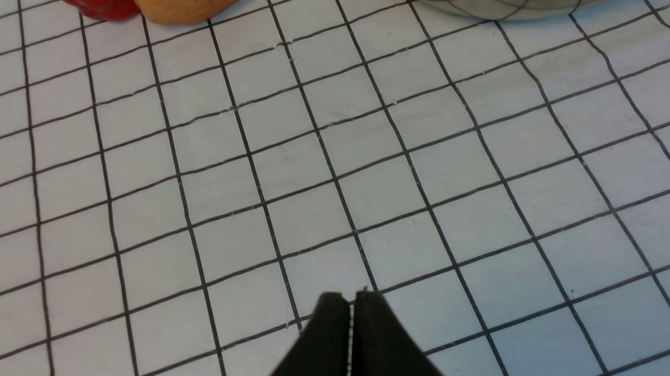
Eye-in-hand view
Question: From where the camera is, is the spot at pixel (445,335) the more distant one compared to the spot at pixel (505,34)? Format: JSON
Answer: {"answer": false}

Question: In terms of depth, which comes first from the camera: the spot at pixel (416,354) or the spot at pixel (226,159)? Format: JSON
Answer: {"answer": "spot at pixel (416,354)"}

Question: What's the depth to the spot at pixel (488,128)? Answer in cm. Format: JSON
Answer: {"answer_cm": 33.7}

Question: What is the distance between the spot at pixel (241,3) and the spot at pixel (416,354), measured point to point? Answer in cm. Format: JSON
Answer: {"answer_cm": 36.5}

Question: Between the spot at pixel (241,3) and the spot at pixel (511,338), what's closest to the camera? Format: JSON
Answer: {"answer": "spot at pixel (511,338)"}

Question: The spot at pixel (226,159) and the spot at pixel (511,338): distance? Answer in cm. Format: JSON
Answer: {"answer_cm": 20.2}

